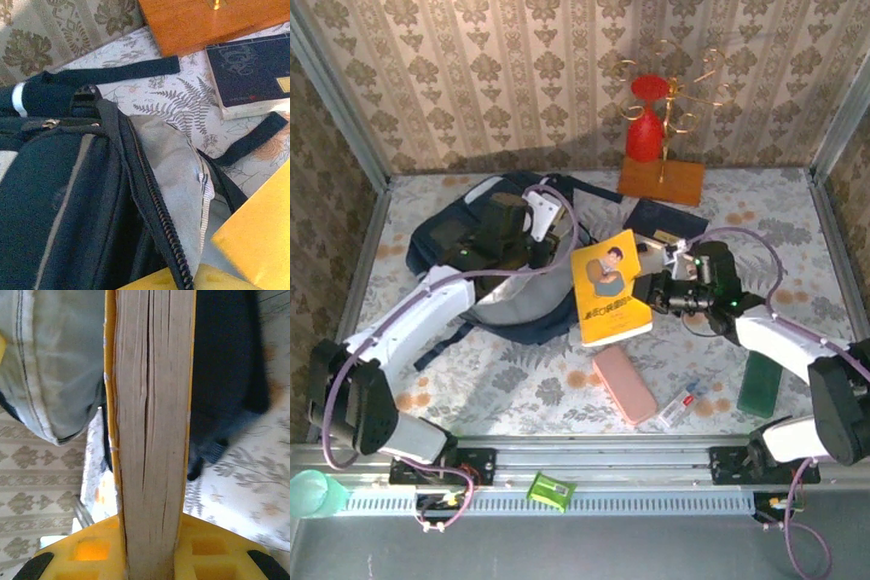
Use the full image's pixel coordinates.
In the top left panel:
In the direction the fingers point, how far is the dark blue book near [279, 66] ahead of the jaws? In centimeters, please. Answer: 34.0 centimeters ahead.
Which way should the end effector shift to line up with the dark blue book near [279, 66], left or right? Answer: My answer: right.
